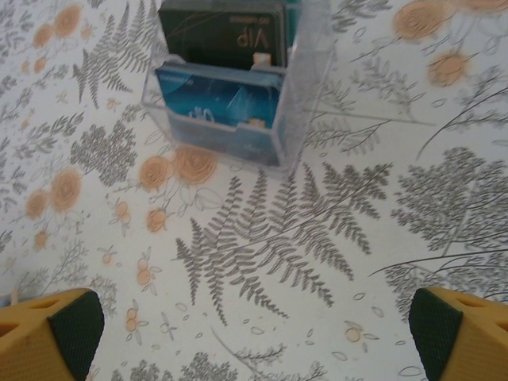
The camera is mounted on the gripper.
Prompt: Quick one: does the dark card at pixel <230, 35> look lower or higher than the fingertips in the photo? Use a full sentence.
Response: In the photo, the dark card at pixel <230, 35> appears higher than the fingertips.

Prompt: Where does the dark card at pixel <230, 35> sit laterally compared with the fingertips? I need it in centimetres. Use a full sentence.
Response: Lining my fingers up with the dark card at pixel <230, 35> takes a sideways move of 1.5 centimetres left.

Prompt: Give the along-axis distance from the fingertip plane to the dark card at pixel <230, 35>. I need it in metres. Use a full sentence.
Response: To be level with the dark card at pixel <230, 35>, the gripper must still advance 0.135 metres.

